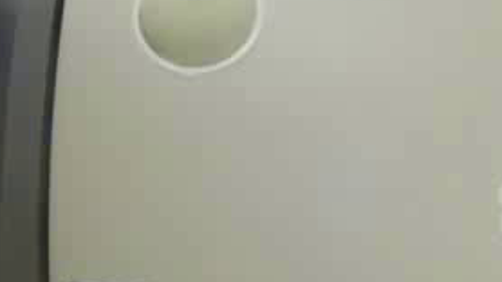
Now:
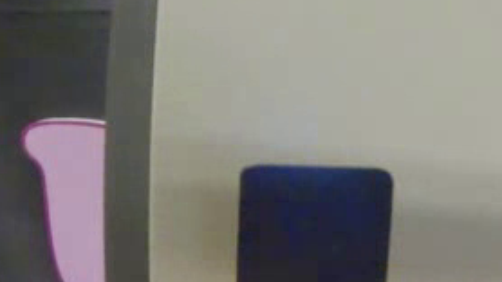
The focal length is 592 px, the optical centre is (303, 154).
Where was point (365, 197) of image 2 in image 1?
out of view
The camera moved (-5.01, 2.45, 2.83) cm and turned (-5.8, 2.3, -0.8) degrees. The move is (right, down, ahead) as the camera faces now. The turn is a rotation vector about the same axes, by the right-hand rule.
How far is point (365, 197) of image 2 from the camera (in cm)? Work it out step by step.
In image 1: out of view, so can't triangulate
Estimated depth ≈ 10.6 cm
